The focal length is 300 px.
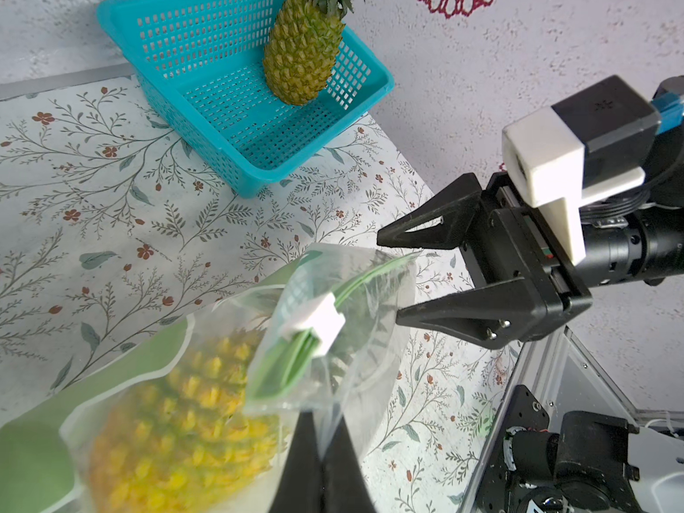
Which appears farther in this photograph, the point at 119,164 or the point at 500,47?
the point at 500,47

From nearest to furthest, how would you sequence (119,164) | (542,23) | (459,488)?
(119,164)
(459,488)
(542,23)

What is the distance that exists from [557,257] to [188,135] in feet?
1.328

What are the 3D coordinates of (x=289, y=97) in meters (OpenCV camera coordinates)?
(-0.094, -0.263, 0.516)

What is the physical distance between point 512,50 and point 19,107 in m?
0.679

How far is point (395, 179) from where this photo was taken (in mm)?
568

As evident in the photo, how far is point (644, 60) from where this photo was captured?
403mm

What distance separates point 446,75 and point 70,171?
23.73 inches

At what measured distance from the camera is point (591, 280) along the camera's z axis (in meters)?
0.192

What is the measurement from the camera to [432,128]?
623 mm

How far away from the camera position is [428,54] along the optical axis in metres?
0.562

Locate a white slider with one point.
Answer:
[318,321]

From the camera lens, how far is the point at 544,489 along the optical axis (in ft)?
1.319

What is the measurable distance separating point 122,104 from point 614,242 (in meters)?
0.523

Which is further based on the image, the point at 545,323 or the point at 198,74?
the point at 198,74

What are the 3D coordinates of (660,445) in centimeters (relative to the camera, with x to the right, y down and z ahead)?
(32.8, 18.2, 32.7)

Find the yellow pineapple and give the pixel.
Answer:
[181,428]

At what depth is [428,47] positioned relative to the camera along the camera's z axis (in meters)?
0.557

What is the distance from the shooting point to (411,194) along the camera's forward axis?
0.570 meters
